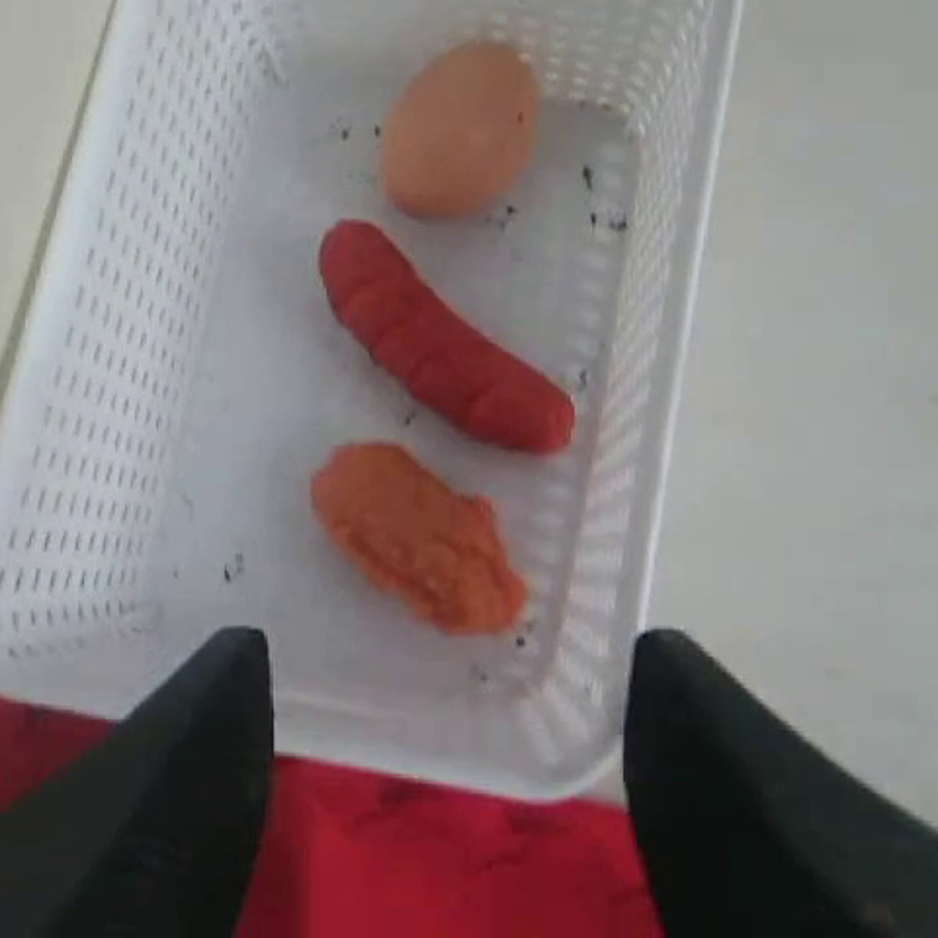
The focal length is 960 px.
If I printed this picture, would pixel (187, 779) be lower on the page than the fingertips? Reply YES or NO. YES.
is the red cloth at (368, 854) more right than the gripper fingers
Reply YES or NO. NO.
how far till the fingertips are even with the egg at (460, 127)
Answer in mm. Around 196 mm.
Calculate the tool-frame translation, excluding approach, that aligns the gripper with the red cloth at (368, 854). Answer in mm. Left by 19 mm, then down by 130 mm.
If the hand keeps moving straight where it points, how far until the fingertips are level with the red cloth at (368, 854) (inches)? Around 4.2 in.
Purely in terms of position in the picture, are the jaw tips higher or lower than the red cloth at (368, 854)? Higher.
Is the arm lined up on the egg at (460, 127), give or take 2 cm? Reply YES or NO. NO.
